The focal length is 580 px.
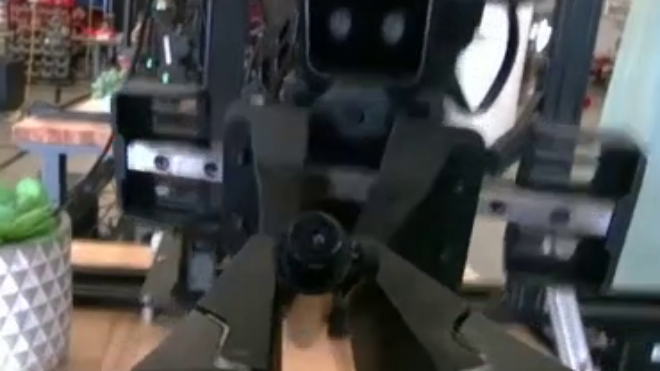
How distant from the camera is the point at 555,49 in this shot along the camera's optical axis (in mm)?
597

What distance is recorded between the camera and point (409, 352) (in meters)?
0.075

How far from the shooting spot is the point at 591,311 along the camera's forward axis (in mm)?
695

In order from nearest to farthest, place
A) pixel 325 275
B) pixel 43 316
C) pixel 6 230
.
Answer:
pixel 325 275, pixel 6 230, pixel 43 316

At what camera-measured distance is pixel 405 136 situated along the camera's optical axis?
0.200m

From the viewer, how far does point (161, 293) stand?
1.995ft

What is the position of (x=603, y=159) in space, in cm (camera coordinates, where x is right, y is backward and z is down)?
(9.6, -21.2, -0.9)

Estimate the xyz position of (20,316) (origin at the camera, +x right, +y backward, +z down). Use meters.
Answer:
(-0.249, -0.445, 0.106)

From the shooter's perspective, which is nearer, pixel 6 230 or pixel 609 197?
pixel 609 197

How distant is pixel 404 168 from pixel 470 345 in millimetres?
129

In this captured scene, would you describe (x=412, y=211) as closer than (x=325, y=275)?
No

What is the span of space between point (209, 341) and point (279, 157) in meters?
0.146

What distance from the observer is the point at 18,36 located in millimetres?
5228

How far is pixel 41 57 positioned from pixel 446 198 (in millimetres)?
6004

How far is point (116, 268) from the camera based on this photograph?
0.670 metres

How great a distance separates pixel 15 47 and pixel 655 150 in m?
5.280

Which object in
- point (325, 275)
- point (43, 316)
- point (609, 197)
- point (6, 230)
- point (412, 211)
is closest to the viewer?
point (325, 275)

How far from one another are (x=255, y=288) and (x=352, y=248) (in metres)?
0.022

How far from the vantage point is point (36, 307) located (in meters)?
0.455

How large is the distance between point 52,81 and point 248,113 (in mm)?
5926

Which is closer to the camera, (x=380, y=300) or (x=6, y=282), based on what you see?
(x=380, y=300)

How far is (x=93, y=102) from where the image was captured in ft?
5.868

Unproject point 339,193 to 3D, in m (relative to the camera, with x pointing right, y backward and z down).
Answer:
(0.003, -0.214, 0.003)
